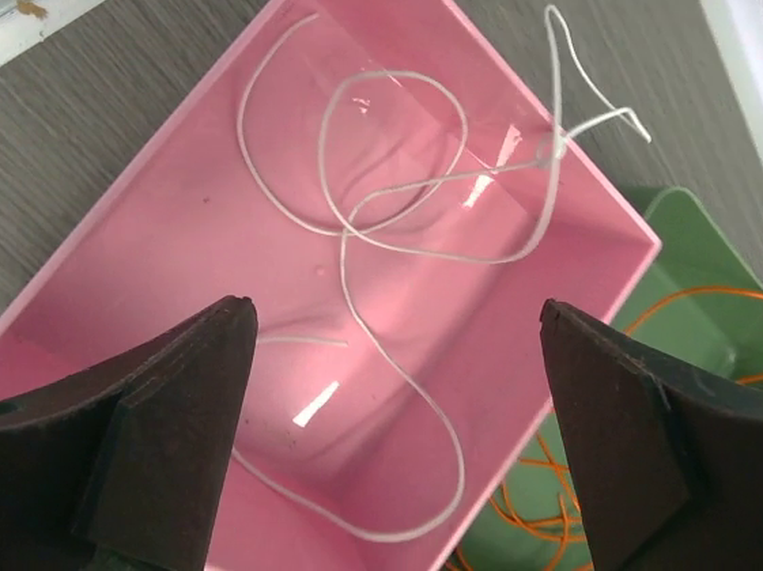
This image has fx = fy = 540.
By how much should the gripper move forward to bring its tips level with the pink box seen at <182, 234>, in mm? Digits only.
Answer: 47
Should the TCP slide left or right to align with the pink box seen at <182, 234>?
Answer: left
